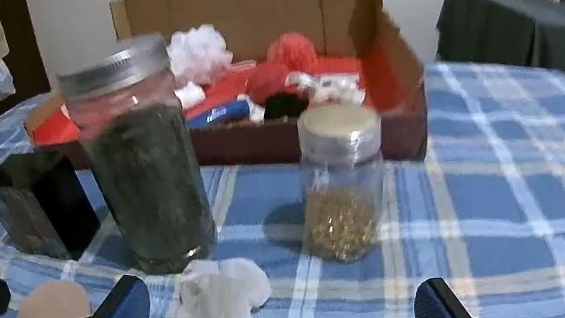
**Question:** Moving the tall jar seen at (122, 103) the greatest distance sideways to touch a side border, which border, right or left, would it touch?
**Answer:** Right.

**Question:** To turn away from the tall jar seen at (122, 103), should the wrist camera pan left or right?
**Answer:** Right.

